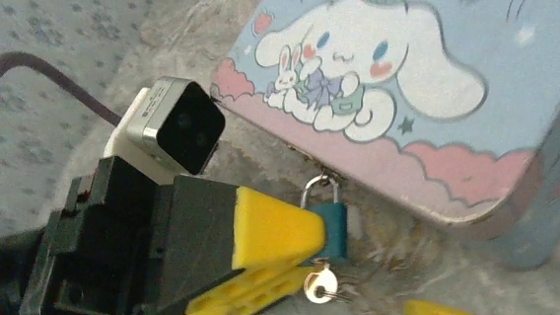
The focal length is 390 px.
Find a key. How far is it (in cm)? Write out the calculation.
Pixel: (320, 286)
Opposite edges: (305, 296), (336, 278)
Size in the image = √((336 - 305)² + (296 - 278)²) = 36 px
Physical size ≈ 1.5 cm
Depth = focal length · physical size / size in the image = 390 · 1.5 / 36 = 16.2 cm
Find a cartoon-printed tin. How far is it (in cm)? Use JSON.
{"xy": [423, 68], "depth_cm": 12.8}
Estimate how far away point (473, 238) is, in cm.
11.4
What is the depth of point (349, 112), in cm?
14.2
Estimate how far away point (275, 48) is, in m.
0.189
